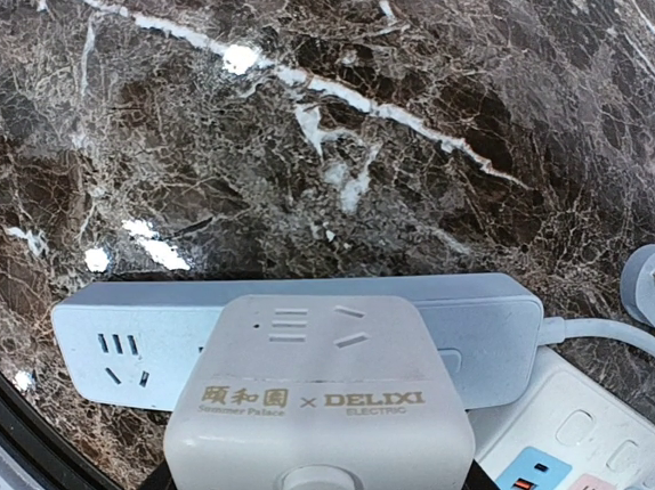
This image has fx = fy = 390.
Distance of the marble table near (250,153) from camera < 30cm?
yes
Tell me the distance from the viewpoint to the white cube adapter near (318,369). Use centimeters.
7.2cm
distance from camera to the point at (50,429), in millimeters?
159mm
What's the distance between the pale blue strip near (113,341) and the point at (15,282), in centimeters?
8.9cm
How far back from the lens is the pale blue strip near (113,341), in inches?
4.5in
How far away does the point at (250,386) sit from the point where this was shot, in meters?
0.067m
